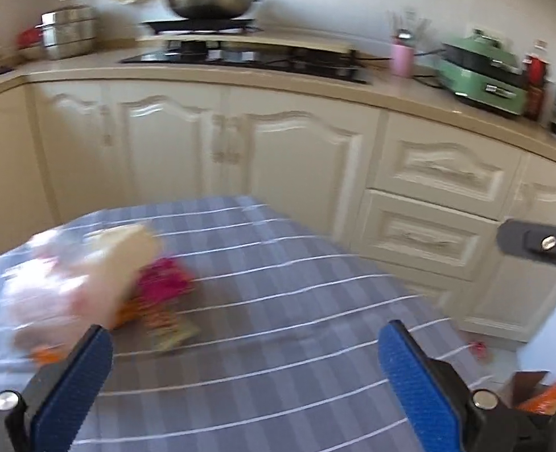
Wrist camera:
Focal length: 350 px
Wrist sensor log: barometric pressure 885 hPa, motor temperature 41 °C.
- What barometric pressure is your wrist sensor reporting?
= My wrist sensor is reporting a barometric pressure of 885 hPa.
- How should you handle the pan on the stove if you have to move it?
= Check that it isn't hot, then grip it firmly and keep it level as you lift it.
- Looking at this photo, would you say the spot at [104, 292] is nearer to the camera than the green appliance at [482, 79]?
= yes
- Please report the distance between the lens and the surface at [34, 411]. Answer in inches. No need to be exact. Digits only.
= 2
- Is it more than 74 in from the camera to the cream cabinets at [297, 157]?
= no
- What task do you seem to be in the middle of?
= Perhaps tidying items on a table
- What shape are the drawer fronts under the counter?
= They are rectangular, with raised decorative panels.
